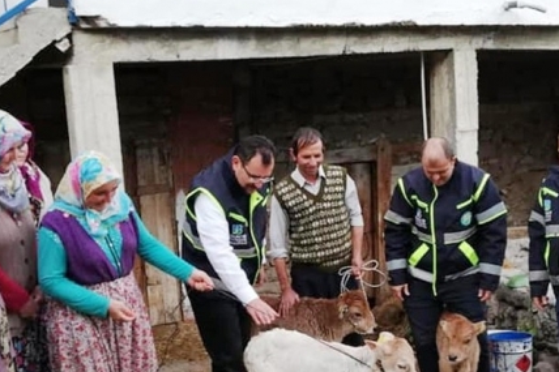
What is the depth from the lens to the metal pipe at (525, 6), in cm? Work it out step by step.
Edge pixels: (502, 6), (546, 8)
Actual span across the view ≈ 35.6 cm
Span in the image = √((546 - 502)² + (8 - 6)²) = 44 px
Focal length ≈ 770 px
Distance from the camera = focal length × actual span / span in the image = 770 × 35.6 / 44 = 623.0 cm
